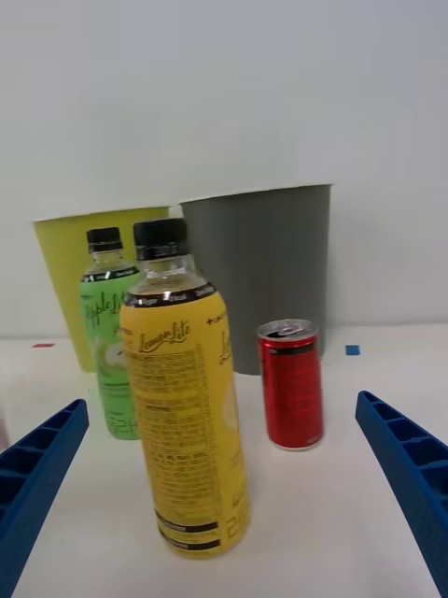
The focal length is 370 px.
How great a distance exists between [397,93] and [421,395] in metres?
0.412

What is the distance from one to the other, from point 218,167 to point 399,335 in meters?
0.383

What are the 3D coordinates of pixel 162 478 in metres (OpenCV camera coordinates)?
(-0.035, 0.106, 0.215)

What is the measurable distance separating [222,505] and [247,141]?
0.509 metres

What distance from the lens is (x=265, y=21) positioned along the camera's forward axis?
514 mm

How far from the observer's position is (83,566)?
233 mm

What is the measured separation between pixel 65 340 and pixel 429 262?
26.34 inches

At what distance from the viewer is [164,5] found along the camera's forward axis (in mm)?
533

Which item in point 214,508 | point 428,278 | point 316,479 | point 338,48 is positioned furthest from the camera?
point 428,278

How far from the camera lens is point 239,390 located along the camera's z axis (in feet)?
1.455

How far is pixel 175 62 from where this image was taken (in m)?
0.553

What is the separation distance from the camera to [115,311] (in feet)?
1.093

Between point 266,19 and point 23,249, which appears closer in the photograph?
point 266,19

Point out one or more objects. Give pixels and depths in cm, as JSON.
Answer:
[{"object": "red can", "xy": [291, 382], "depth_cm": 30.2}, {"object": "yellow bottle", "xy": [185, 392], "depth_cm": 19.8}, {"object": "gray bin", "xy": [270, 263], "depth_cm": 42.9}, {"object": "green bottle", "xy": [110, 331], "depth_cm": 33.5}, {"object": "light green bin", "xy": [69, 270], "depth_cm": 49.3}]

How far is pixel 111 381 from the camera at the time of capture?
1.137 feet

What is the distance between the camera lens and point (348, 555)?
0.218 m

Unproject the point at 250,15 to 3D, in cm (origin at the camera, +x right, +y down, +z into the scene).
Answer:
(4.0, -40.4, 51.5)

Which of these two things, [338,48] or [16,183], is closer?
[338,48]
